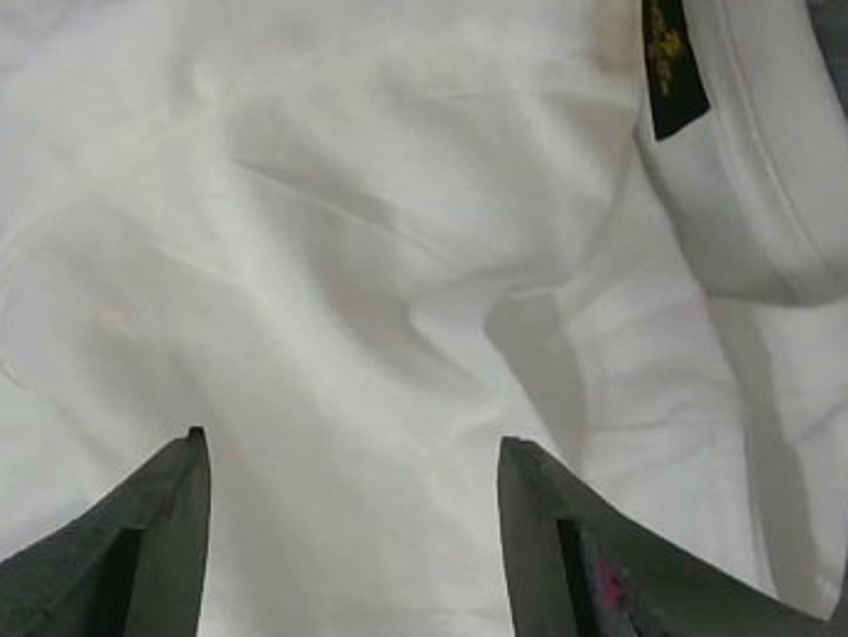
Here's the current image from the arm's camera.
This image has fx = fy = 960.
**If the image were rotated by four quarter turns, would the white fabric at pixel (236, 126) sit on the left or right?**
Left

**Gust hitting the white fabric at pixel (236, 126) on its centre-facing side: would it move left or right in the photo?**
Left

